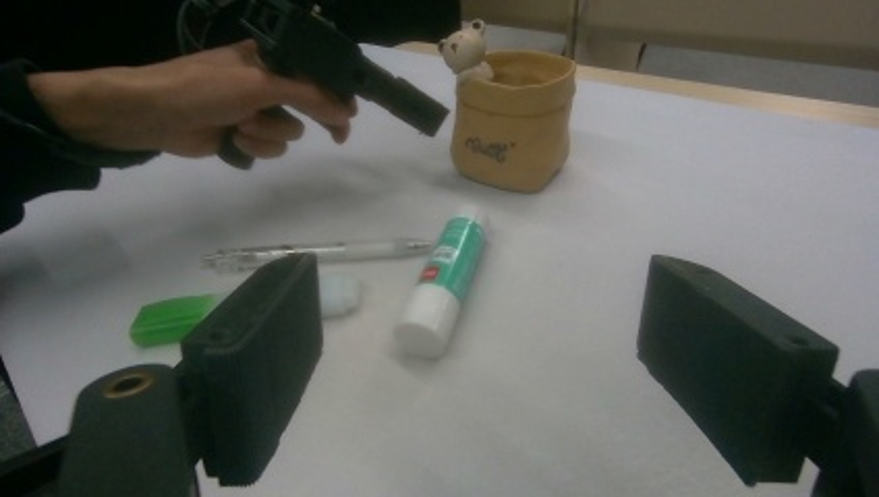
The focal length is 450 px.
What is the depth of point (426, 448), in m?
0.181
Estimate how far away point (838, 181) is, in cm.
29.2
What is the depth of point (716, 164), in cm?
32.0
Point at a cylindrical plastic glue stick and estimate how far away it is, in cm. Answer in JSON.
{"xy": [421, 332], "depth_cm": 20.4}
